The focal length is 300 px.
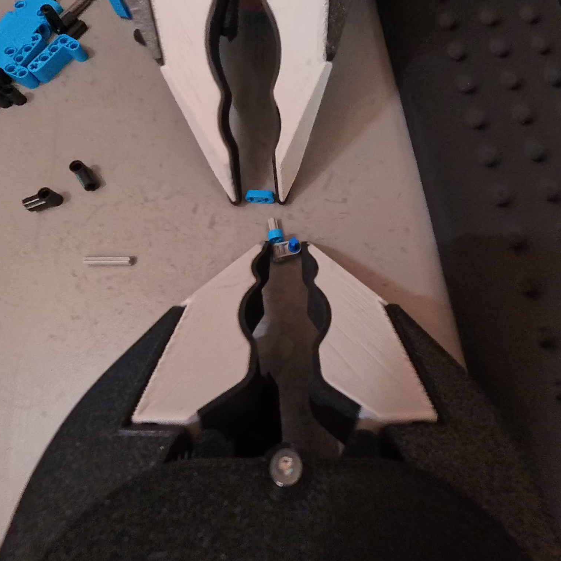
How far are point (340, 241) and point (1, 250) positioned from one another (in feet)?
0.58

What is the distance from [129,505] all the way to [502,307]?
148mm

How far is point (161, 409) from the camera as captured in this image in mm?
66

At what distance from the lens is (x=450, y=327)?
144mm

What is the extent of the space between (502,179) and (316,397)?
0.14 m

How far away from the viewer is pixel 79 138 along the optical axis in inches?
6.87

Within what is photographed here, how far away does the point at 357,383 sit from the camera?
7.1cm

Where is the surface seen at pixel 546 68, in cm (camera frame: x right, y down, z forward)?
(14.2, -11.4, 15.1)

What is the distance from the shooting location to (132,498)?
49 millimetres

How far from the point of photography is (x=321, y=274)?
0.11 m

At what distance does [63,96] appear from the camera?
18.1 cm

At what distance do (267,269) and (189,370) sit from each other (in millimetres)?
75

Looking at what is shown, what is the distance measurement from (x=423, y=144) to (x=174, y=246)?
145mm

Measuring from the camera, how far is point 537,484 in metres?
0.11

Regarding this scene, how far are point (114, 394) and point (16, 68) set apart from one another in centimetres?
21.8

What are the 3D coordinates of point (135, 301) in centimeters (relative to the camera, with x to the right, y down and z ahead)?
(-7.2, 1.0, 15.3)

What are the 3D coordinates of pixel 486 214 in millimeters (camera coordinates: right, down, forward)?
(98, -32, 136)

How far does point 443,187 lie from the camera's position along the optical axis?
0.484 ft
